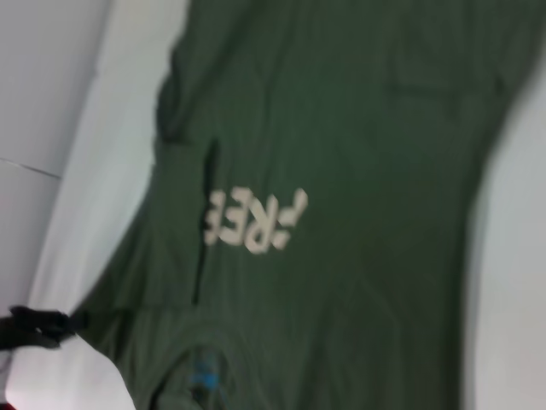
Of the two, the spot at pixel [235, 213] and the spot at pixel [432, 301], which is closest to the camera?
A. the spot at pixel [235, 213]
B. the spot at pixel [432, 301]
B
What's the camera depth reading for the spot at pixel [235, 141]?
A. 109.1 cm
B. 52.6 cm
B
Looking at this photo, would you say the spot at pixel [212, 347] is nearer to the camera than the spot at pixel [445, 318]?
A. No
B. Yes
A
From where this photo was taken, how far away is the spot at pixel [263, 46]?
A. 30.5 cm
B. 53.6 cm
B
